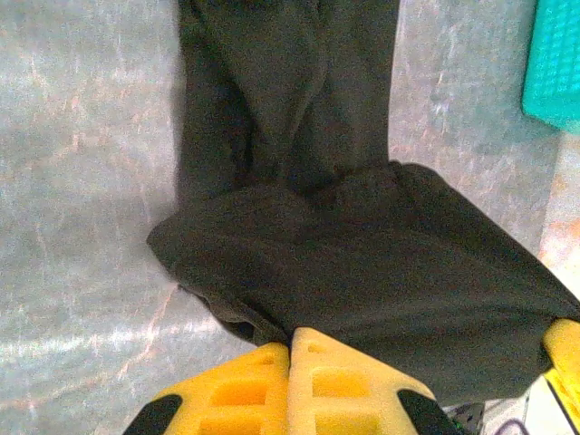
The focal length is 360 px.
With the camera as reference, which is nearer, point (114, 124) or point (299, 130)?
point (114, 124)

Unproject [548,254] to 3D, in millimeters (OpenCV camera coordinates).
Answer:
(468, 64, 627)

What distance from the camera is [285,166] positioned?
233mm

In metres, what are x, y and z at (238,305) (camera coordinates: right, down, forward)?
(-0.015, 0.027, 0.111)

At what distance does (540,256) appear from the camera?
63.4 cm

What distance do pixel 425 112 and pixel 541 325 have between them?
227mm

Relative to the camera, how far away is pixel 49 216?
0.17 m

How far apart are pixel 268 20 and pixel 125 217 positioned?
133 mm

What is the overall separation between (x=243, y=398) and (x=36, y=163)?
0.496 feet

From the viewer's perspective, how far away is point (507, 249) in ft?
0.60

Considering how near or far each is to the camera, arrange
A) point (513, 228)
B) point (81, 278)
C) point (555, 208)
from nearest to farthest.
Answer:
1. point (81, 278)
2. point (513, 228)
3. point (555, 208)

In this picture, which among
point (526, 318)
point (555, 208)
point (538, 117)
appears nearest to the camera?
point (526, 318)

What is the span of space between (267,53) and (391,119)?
0.476ft

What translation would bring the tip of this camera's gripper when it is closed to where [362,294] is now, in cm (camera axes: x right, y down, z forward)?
(2.8, -0.6, 4.2)

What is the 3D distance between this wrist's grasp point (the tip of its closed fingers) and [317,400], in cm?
3.4

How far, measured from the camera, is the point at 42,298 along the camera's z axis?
0.558 ft

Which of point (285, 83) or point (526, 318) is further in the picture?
point (285, 83)

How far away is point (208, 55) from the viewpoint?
195 millimetres

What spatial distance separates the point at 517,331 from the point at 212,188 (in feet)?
0.55

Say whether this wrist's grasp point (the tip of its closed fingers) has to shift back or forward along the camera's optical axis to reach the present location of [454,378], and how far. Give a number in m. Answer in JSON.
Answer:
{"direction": "forward", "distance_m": 0.049}

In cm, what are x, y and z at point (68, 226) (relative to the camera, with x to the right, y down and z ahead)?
(-10.6, 0.4, 17.2)

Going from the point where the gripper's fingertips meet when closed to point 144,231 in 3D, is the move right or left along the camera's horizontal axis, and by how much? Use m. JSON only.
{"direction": "left", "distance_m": 0.078}

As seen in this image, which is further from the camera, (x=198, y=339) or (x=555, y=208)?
(x=555, y=208)

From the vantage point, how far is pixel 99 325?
0.19 meters

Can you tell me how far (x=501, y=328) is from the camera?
153 mm

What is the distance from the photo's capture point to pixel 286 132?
219 mm

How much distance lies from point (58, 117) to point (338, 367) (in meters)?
0.17
